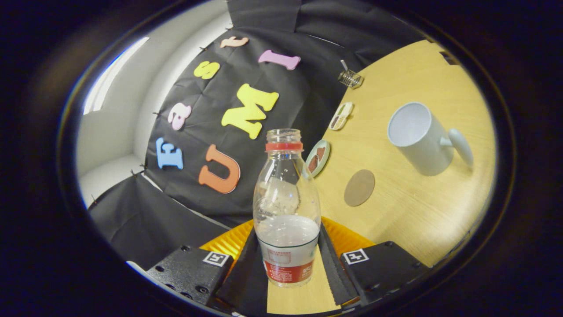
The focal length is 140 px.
> Tell me the distance from the viewpoint to the surface at 283,271. [cm]
About 9.2 cm.
> Tell me which of the surface at 316,125 and the surface at 337,248 is more distant from the lens.
The surface at 316,125.
> camera to the round brown coaster at 359,188 distance pls
[cm]
About 27.5 cm.
> I need to know which of the surface at 400,184 and the surface at 219,118 is farther from the camera.
The surface at 219,118.
> Pick the nearer of the surface at 284,182 and the surface at 241,59.
The surface at 284,182.
